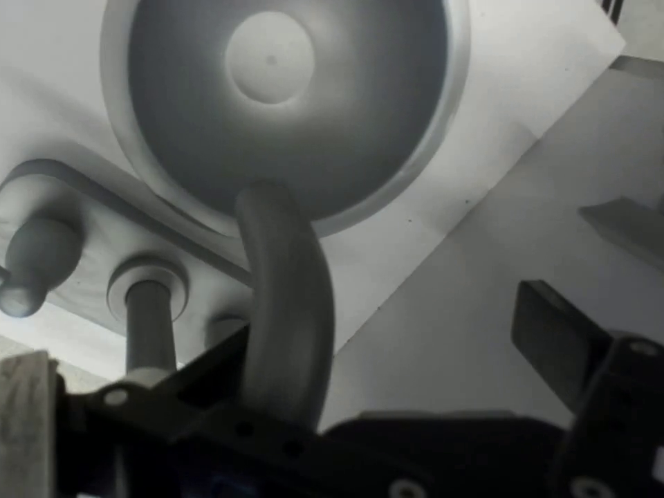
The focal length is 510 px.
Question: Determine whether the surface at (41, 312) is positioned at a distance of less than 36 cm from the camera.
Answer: Yep.

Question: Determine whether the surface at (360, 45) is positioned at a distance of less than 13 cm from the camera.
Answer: Nope.

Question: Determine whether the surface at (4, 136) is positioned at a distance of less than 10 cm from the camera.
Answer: Nope.

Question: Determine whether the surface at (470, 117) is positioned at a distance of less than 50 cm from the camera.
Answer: Yep.

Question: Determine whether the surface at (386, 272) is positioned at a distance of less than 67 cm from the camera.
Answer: Yep.

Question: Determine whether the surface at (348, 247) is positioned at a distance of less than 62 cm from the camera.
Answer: Yep.

